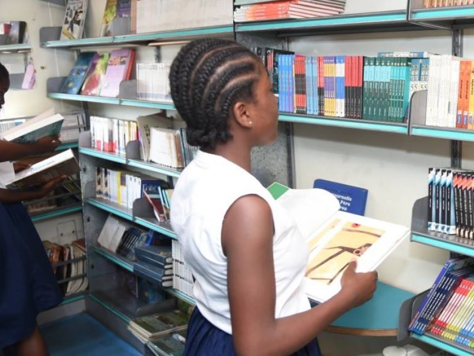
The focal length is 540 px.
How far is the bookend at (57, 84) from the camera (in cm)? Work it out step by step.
Endpoints: (46, 80), (65, 80)
Physical span ≈ 13.8 cm
Span in pixels = 65 − 46 = 19 px
Depth = focal length × physical span / span in pixels = 540 × 13.8 / 19 = 392.2 cm
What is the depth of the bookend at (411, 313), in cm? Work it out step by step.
Endpoints: (423, 291), (399, 341)
Physical span ≈ 20.3 cm
Span in pixels = √((423 − 399)² + (341 − 291)²) = 55 px
Depth = focal length × physical span / span in pixels = 540 × 20.3 / 55 = 199.3 cm
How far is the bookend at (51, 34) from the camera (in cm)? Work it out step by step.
Endpoints: (39, 34), (60, 34)
Physical span ≈ 15.5 cm
Span in pixels = 60 − 39 = 21 px
Depth = focal length × physical span / span in pixels = 540 × 15.5 / 21 = 398.6 cm
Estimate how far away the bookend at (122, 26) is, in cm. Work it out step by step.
Endpoints: (110, 26), (131, 26)
Physical span ≈ 12.4 cm
Span in pixels = 131 − 110 = 21 px
Depth = focal length × physical span / span in pixels = 540 × 12.4 / 21 = 318.9 cm
